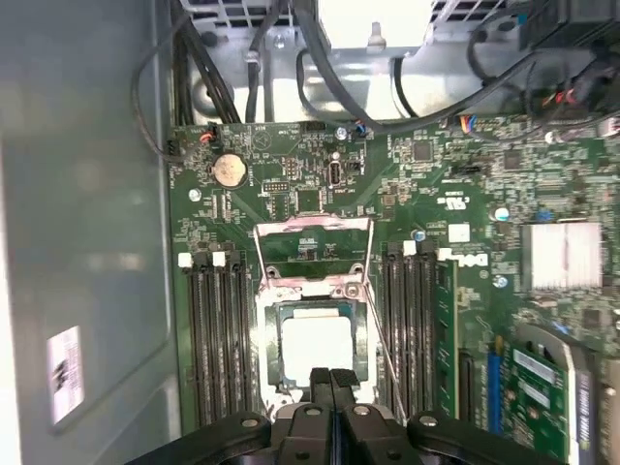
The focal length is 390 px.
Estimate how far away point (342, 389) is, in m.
0.134
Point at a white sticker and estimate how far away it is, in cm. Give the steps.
Position in the image: (65, 378)
Opposite edges: (61, 332), (68, 413)
Apparent size = sqrt((68 - 61)**2 + (413 - 332)**2) = 81 px
Physical size ~ 3.0 cm
Depth = focal length * physical size / apparent size = 390 * 3.0 / 81 = 14.4 cm
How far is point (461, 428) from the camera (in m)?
0.100
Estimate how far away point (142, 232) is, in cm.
21.3
